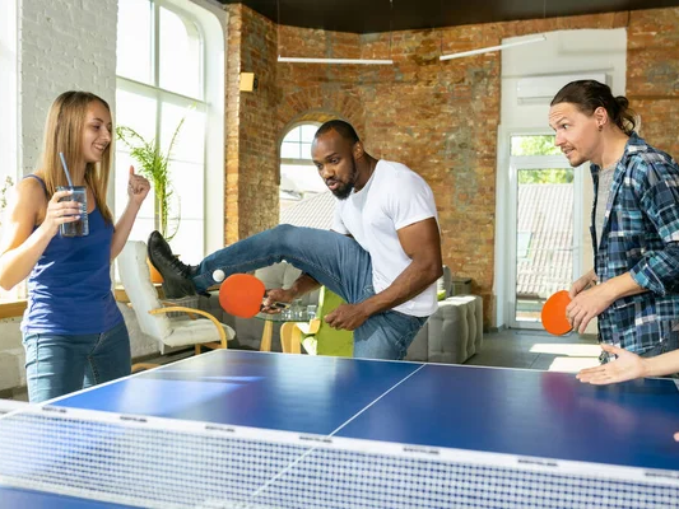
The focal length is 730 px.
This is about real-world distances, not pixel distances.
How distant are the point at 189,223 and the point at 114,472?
763 cm

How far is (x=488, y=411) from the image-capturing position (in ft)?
6.32

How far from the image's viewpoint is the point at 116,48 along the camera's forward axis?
281 inches

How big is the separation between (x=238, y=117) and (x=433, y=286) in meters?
6.61

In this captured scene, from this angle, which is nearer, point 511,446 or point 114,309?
point 511,446

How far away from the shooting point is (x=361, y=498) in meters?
1.40

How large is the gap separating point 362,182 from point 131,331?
495 centimetres

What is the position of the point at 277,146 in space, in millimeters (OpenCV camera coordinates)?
(-831, -1434, 9808)

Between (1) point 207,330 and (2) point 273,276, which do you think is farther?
(2) point 273,276

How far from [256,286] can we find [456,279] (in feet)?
22.9

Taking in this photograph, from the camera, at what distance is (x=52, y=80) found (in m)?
6.28

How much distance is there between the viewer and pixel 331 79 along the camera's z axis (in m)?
10.2

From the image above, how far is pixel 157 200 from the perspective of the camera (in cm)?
821

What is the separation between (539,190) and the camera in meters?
9.76

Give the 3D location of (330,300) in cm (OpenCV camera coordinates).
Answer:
(-6, 29, 460)

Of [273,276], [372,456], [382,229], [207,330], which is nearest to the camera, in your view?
[372,456]

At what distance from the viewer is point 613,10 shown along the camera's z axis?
9.12 metres

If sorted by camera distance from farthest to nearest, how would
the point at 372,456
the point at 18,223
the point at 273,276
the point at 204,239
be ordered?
the point at 204,239 > the point at 273,276 > the point at 18,223 > the point at 372,456

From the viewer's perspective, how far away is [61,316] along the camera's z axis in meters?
2.36

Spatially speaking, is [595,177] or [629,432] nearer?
[629,432]

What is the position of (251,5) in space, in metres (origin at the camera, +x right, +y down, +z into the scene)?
(-1.08, -3.07, 9.09)

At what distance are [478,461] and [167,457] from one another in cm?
68

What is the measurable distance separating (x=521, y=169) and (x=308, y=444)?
29.2 ft
